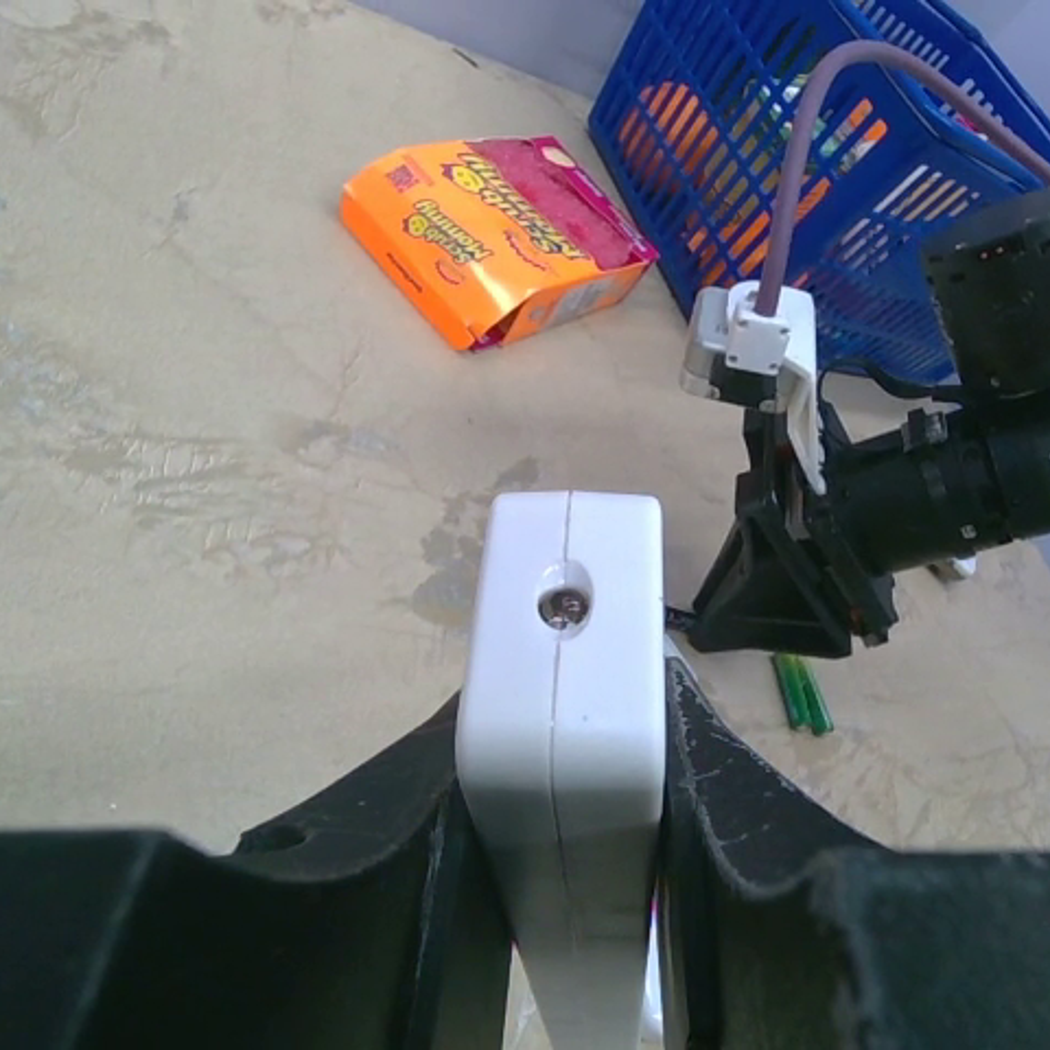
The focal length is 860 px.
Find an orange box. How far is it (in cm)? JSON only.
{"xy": [445, 217], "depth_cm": 42.4}
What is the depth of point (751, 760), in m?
0.096
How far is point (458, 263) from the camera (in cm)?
42.0
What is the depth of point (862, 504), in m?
0.327
